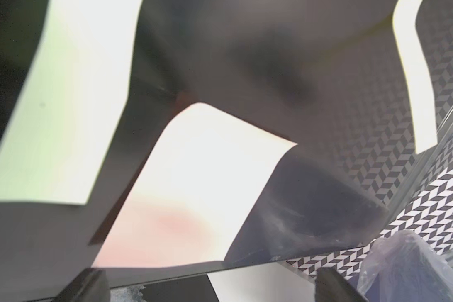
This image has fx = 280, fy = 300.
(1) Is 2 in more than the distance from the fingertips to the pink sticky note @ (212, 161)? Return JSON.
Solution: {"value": true}
